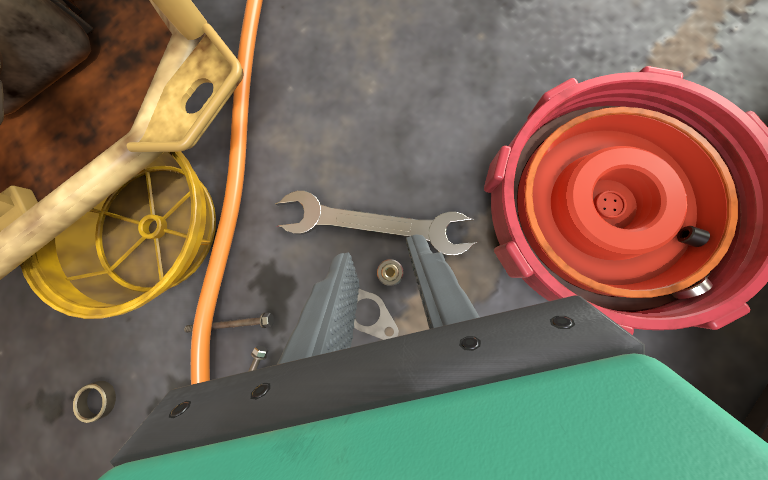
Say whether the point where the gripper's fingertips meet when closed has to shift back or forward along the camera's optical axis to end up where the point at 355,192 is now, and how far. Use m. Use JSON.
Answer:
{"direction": "forward", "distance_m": 0.063}

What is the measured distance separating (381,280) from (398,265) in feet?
0.058

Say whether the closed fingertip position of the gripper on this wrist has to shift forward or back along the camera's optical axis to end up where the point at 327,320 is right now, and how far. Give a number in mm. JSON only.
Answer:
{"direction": "back", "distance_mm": 74}

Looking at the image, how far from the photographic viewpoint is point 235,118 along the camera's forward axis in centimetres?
25.5

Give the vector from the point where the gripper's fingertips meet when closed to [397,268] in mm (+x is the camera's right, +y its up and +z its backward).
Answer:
(12, -9, -40)

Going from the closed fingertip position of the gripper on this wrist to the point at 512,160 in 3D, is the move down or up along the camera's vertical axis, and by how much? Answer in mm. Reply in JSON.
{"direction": "up", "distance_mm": 69}

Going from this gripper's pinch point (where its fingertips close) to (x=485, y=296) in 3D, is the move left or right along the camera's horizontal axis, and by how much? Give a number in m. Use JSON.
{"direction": "right", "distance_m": 0.081}

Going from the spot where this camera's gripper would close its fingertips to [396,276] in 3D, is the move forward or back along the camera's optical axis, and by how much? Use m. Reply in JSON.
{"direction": "forward", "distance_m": 0.039}

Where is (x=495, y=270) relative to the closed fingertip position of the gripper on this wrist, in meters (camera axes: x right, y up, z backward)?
(0.090, -0.010, -0.043)

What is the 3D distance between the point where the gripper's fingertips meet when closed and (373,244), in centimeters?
5.7

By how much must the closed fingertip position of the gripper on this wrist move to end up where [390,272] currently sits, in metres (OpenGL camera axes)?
(0.006, -0.012, -0.043)

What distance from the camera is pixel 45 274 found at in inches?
8.76

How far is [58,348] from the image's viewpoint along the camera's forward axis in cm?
25.6

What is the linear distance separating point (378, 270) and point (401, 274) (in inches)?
0.72

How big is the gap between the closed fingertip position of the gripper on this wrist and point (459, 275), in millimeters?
78

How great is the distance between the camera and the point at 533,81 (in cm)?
24.6

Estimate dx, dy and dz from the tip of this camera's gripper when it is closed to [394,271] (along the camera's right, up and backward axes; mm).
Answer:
(9, -11, -40)

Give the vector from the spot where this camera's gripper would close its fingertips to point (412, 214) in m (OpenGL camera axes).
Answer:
(0.025, 0.035, -0.055)

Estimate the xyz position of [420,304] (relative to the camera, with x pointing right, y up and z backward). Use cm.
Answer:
(2.9, -5.2, -23.0)

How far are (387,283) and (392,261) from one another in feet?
0.058
